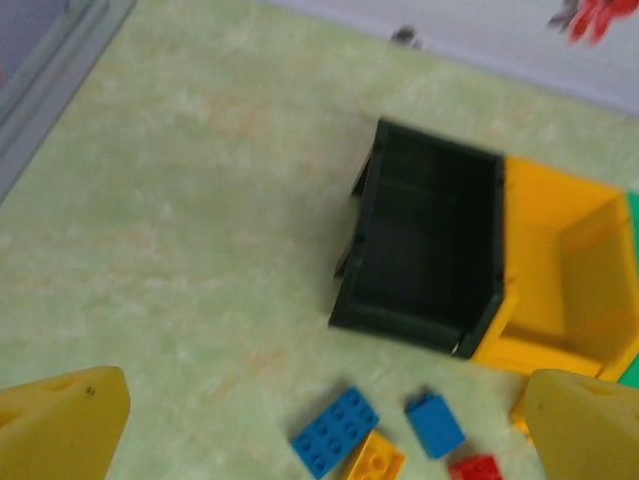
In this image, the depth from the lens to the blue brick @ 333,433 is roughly 0.297 m.
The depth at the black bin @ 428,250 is 0.392 m.
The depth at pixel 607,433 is 0.069 m.
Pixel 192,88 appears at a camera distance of 0.428 m.
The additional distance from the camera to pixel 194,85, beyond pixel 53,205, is 0.081 m.
